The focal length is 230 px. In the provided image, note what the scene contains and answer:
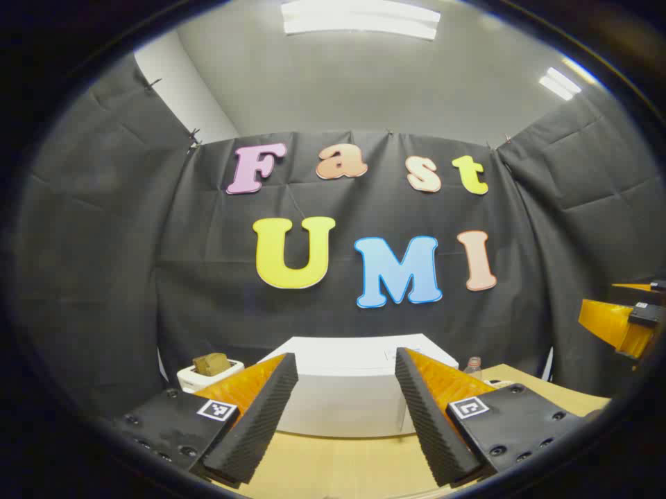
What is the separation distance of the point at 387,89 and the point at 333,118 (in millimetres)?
764

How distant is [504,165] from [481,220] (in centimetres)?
59.4

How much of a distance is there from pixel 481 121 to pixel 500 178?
1.55m

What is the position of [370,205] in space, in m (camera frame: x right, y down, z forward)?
(0.173, -0.236, 1.012)

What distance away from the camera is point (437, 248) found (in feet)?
3.06

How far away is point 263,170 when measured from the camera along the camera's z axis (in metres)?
1.06

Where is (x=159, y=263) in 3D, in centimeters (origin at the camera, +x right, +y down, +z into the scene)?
(-80.8, 6.9, 79.6)

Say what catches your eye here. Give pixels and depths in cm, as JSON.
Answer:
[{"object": "white microwave", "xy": [344, 398], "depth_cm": 36.1}]

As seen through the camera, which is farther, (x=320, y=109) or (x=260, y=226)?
(x=320, y=109)

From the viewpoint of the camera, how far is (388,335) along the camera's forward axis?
2.751 ft

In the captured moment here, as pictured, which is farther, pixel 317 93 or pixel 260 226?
pixel 317 93

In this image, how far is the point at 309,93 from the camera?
1.85 m

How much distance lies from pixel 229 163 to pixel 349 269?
926 millimetres

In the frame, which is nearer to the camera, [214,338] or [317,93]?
[214,338]

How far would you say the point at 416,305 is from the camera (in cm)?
86.4

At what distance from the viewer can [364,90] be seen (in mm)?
1770

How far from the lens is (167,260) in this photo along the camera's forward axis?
2.663ft

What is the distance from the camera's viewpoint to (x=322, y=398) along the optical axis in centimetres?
36.2
